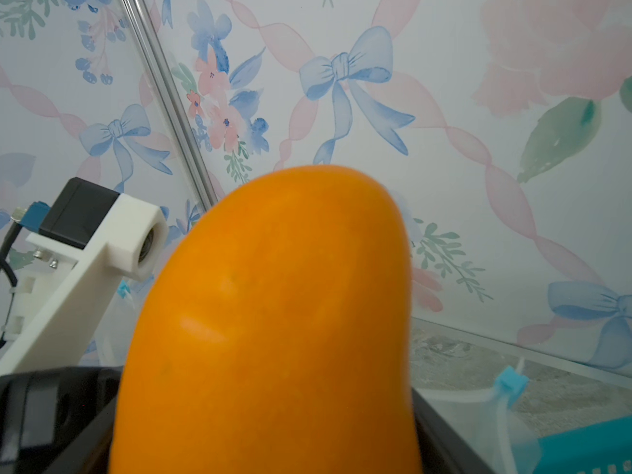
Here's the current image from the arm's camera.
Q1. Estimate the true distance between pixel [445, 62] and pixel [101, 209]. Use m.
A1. ~0.384 m

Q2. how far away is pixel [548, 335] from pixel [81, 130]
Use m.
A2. ~0.780 m

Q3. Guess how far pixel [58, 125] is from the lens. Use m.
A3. ~0.496 m

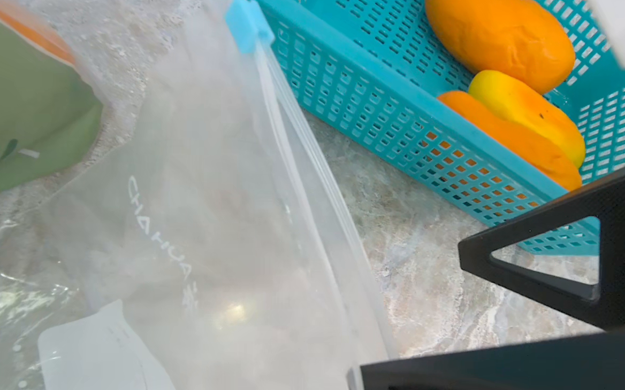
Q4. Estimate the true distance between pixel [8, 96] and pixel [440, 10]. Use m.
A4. ~0.327 m

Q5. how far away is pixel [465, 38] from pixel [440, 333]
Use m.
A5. ~0.255 m

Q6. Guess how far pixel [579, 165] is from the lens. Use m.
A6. ~0.300 m

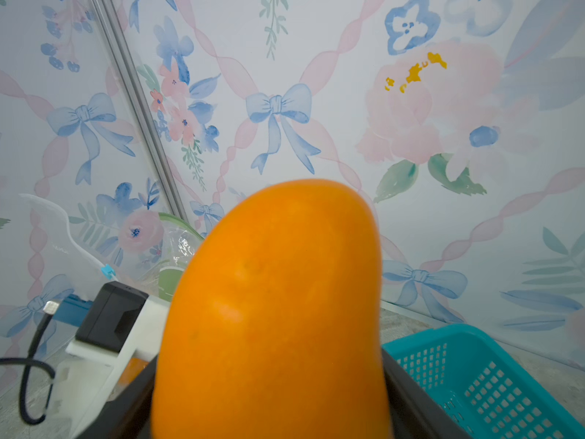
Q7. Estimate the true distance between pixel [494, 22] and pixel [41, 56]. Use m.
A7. ~0.739 m

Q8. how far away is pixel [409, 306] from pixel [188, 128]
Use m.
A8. ~0.645 m

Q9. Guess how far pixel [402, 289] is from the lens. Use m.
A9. ~0.538 m

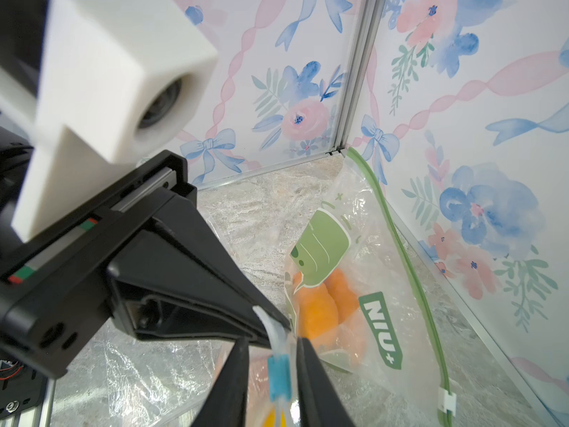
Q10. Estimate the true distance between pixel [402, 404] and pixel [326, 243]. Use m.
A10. ~0.284 m

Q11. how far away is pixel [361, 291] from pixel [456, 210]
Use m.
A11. ~0.324 m

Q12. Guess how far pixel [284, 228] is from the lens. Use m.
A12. ~0.559 m

